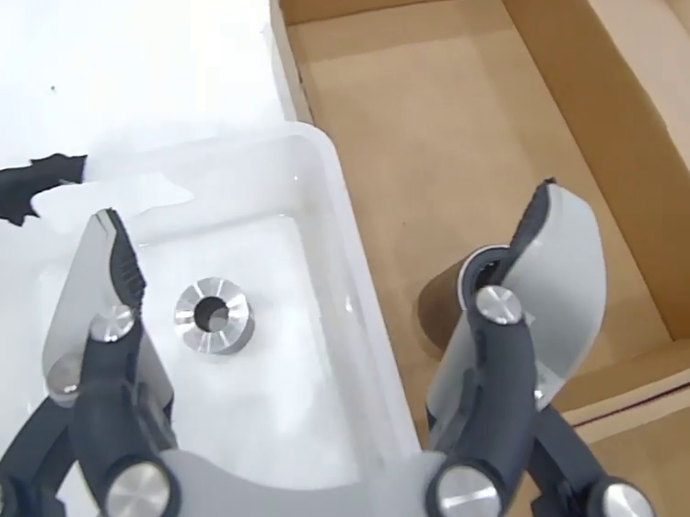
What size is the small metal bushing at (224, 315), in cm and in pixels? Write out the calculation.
True size ≈ 4.0 cm
Endpoints: (174, 315), (252, 315)
Size in the image = 252 − 174 = 78 px
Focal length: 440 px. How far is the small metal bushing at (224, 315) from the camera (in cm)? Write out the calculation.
Distance from the camera = focal length × true size ÷ size in the image = 440 × 4.0 ÷ 78 = 22.6 cm
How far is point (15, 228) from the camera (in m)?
0.260
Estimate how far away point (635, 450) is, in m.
0.252
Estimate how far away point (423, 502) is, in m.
0.057
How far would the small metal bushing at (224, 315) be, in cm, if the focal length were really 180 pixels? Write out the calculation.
Distance from the camera = focal length × true size ÷ size in the image = 180 × 4.0 ÷ 78 = 9.2 cm
